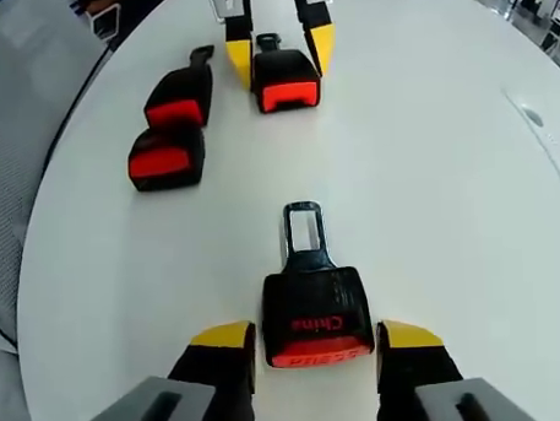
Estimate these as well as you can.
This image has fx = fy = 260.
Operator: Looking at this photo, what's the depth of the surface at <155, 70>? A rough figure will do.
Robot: 26 cm.
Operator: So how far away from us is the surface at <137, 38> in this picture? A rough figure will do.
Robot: 33 cm.
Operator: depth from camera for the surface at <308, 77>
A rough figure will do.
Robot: 18 cm.
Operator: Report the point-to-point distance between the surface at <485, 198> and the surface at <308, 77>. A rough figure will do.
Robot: 17 cm.
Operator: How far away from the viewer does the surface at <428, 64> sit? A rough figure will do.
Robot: 25 cm.
